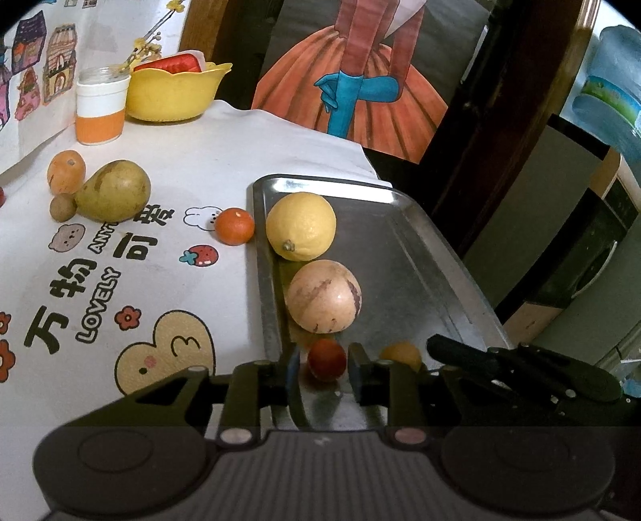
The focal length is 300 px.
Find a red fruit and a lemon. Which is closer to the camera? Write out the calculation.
Red fruit: pixel (325, 359), depth ≈ 16.4 cm
Lemon: pixel (301, 223), depth ≈ 21.5 cm
Comparison: 16.4 < 21.5
Closer: red fruit
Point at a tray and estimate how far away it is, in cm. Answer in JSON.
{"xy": [386, 241], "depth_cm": 30.5}
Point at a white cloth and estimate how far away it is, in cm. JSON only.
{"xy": [205, 161], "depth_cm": 33.4}
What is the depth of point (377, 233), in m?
0.314
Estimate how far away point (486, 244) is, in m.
0.790
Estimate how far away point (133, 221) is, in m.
0.220
